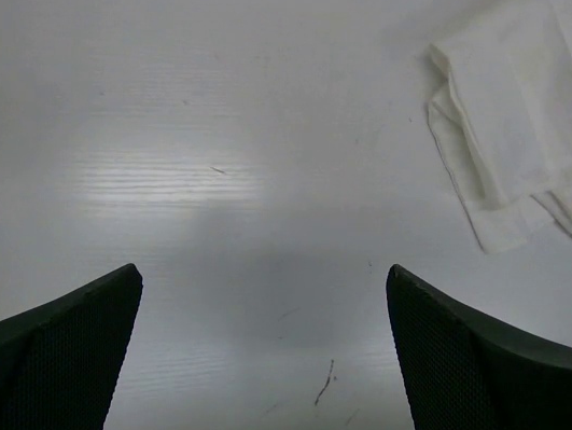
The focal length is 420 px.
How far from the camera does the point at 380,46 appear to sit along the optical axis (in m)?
0.352

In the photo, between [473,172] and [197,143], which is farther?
[473,172]

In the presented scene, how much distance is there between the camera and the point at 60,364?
0.094m

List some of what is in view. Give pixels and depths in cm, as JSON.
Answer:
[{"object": "clothing", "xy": [536, 143], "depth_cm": 35.8}]

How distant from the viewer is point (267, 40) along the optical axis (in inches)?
13.23

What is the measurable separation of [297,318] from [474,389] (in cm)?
26.6

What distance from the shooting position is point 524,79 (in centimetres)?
35.6

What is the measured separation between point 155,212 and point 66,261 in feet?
0.244

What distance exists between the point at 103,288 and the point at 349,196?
0.837 feet

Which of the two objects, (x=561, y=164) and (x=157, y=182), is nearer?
(x=157, y=182)

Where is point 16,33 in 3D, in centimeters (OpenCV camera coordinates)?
(-19.6, -13.2, 30.5)

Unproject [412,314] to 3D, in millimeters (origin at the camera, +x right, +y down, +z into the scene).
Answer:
(35, 27, 119)

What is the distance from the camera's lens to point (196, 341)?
0.328m

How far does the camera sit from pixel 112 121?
317 mm

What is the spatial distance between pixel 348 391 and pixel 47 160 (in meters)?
0.296

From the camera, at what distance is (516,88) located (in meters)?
0.355

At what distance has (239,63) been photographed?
1.091 ft
